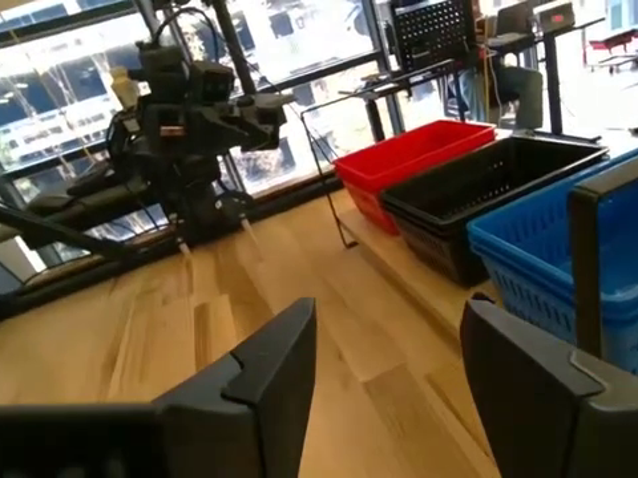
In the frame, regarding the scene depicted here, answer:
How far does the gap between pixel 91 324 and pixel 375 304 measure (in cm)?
39.9

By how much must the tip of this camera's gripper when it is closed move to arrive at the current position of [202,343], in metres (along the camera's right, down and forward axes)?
(-0.139, 0.090, 0.352)

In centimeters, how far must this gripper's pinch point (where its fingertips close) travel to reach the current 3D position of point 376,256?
36.7

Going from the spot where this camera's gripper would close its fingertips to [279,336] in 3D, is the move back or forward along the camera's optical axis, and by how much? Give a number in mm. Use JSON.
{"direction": "back", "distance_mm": 26}

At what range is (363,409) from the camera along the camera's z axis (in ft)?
1.011

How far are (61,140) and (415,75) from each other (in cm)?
296.0

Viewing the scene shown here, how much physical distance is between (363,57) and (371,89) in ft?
5.874

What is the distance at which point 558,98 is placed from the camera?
3227mm

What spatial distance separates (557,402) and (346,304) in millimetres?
369

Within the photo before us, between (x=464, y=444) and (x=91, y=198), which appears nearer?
(x=464, y=444)

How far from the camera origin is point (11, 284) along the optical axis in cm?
75.6

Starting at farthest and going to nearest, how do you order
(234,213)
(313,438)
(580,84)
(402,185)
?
(580,84) → (234,213) → (402,185) → (313,438)

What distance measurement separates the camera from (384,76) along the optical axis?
2.785m

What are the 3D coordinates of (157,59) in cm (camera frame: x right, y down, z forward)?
(-21.6, -24.3, 59.7)

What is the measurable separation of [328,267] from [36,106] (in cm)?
399.3

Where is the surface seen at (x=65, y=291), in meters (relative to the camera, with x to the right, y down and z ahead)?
(-0.407, 0.085, 0.725)

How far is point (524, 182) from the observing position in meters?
0.409

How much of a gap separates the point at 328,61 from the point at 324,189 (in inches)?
146.73

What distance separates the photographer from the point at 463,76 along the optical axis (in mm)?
3002

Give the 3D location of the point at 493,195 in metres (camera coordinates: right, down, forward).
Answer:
(0.176, -0.043, 0.422)

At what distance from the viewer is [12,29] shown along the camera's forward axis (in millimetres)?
3411

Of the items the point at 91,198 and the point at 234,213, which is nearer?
the point at 234,213

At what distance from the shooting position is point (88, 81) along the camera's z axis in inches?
144.81

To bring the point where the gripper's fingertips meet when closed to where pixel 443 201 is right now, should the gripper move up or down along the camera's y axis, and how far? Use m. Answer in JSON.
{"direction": "up", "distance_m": 0.056}

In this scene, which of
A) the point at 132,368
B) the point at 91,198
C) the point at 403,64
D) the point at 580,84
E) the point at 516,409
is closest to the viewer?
the point at 516,409

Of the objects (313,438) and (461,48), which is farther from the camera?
(461,48)

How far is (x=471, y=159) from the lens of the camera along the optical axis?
406mm
